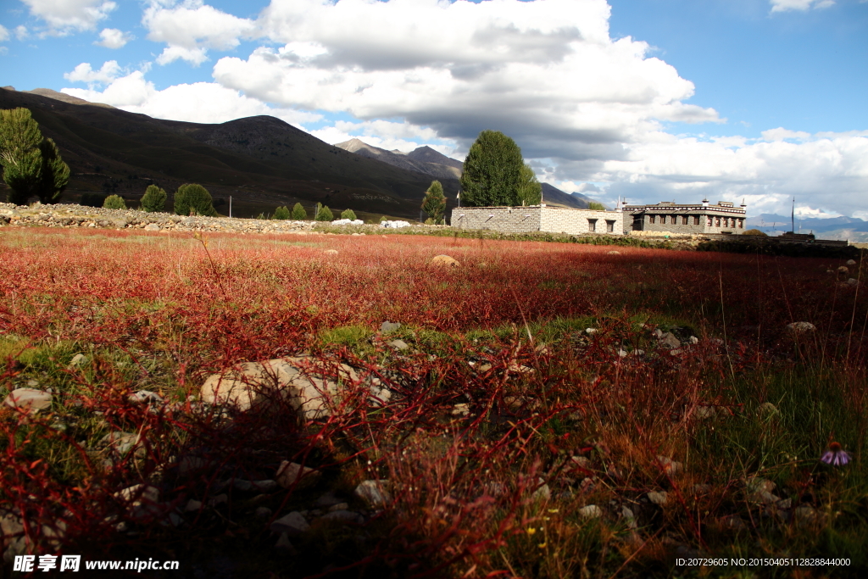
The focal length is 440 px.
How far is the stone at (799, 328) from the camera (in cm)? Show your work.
Edge pixels: (786, 327), (815, 327)
Actual span ≈ 29.1 cm
Apparent span = 815 - 786 = 29 px
Distance from the camera = focal length · actual span / apparent span = 440 · 29.1 / 29 = 441.5 cm
